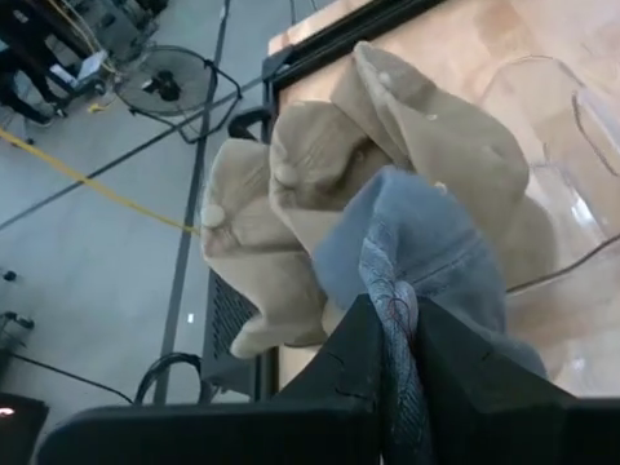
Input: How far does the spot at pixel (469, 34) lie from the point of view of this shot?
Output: about 20 in
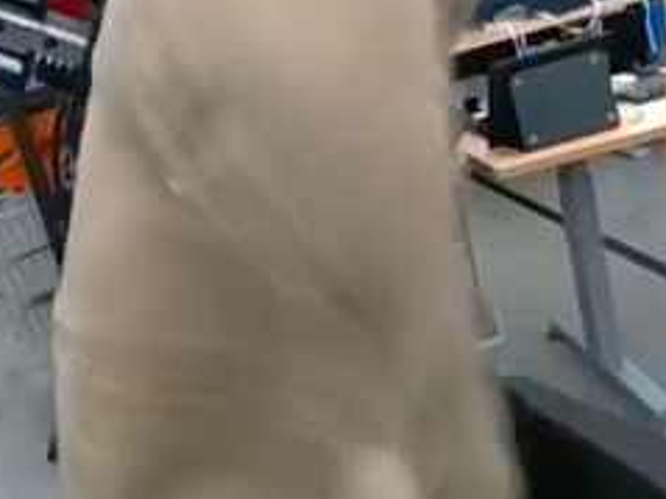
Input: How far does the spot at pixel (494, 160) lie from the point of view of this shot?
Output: about 93 in
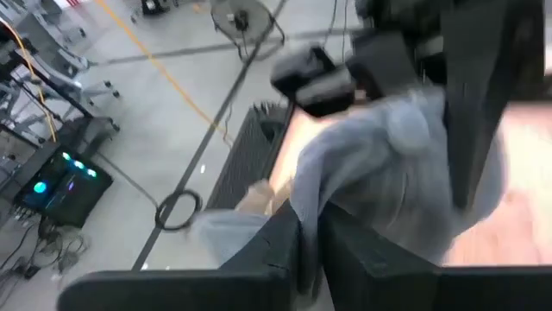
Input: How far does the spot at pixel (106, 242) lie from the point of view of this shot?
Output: about 75 in
